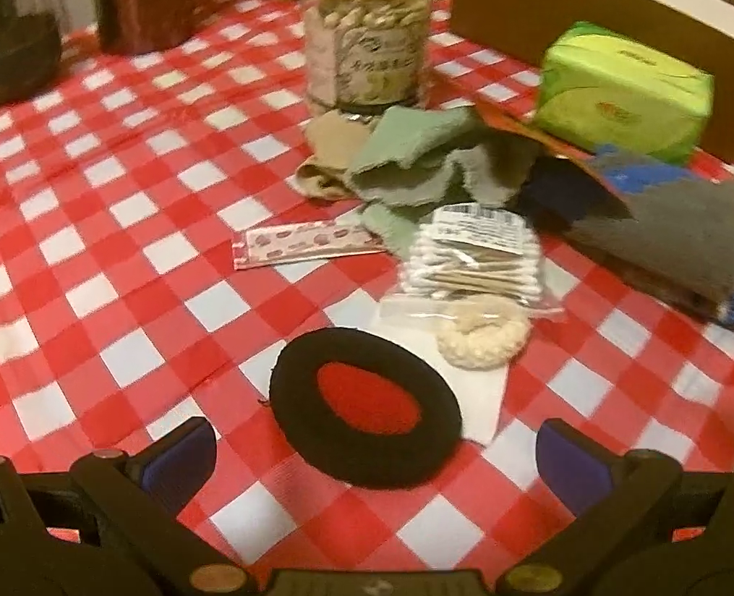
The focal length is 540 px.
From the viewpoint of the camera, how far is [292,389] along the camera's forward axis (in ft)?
0.765

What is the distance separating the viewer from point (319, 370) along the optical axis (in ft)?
0.793

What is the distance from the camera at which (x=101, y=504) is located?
0.076m

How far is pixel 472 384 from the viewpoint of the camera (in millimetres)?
251

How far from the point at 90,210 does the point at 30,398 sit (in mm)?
145

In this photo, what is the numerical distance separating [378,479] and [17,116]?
0.447 m

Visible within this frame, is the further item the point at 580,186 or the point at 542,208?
the point at 542,208

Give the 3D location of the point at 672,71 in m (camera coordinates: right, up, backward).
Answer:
(0.234, 0.173, -0.339)

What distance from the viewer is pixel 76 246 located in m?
0.299

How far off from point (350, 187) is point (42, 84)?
1.179 feet

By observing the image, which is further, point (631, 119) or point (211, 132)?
point (211, 132)

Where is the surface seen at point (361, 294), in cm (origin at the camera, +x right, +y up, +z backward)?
(-0.3, 0.2, -29.0)

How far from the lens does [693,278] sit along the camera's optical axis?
26.3cm

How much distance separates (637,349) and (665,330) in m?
0.029

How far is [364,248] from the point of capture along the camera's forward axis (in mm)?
310

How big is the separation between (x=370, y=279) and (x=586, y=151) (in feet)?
0.751

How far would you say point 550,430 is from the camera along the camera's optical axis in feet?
0.416

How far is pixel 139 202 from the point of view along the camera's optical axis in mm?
329

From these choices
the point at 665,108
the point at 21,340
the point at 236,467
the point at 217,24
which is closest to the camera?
the point at 236,467

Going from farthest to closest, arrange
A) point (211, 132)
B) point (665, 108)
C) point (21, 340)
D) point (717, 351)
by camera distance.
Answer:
point (211, 132)
point (665, 108)
point (717, 351)
point (21, 340)

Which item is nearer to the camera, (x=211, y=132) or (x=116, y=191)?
(x=116, y=191)

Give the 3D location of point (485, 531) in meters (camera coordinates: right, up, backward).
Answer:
(0.049, -0.097, -0.205)

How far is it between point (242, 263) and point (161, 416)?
100 millimetres
